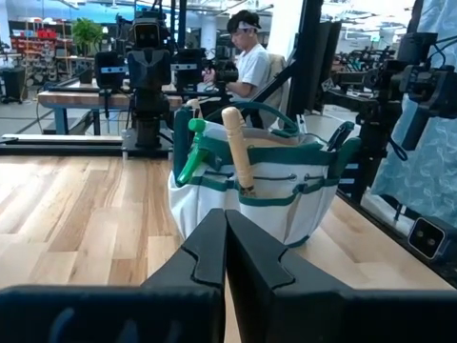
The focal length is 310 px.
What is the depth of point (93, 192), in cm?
56.6
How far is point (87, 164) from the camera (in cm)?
70.4
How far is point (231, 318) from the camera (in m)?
0.30
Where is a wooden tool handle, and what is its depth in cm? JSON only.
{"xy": [232, 117], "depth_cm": 33.3}
